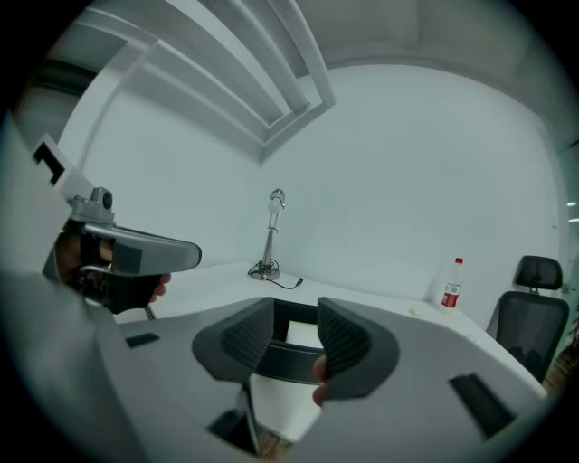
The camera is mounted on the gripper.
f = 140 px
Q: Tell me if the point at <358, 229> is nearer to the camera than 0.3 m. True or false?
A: false
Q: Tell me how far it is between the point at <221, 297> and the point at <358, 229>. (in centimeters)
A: around 64.5 cm
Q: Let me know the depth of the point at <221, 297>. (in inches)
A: around 15.9 in
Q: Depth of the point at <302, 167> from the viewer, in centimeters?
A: around 78.7 cm
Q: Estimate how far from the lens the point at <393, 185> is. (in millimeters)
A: around 552 mm
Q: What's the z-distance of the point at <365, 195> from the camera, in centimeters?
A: around 61.6 cm
